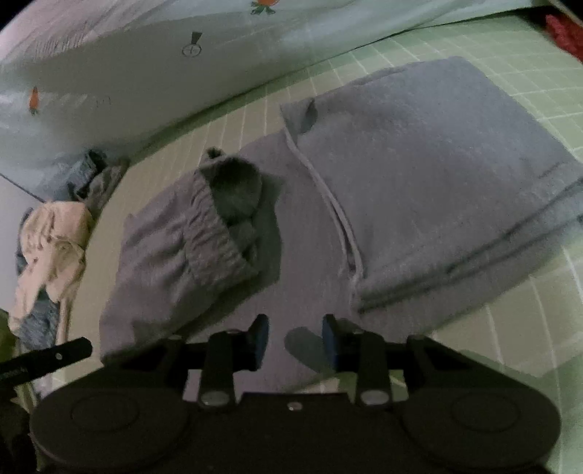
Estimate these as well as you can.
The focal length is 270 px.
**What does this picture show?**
It shows a grey piece of clothing spread out and partly folded in front of a black gripper.

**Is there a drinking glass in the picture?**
No, there is no drinking glass in view.

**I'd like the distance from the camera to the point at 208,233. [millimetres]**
180 millimeters

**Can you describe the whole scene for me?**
A grey garment lies partly folded on a pale, striped mat-like surface. Light fabric with small printed motifs runs along the back, and crumpled cloth is bunched up at the left. Dark gripper parts show along the bottom edge.

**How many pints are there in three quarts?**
There are six pints in three quarts.

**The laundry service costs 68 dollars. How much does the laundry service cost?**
The laundry service costs 68 dollars.

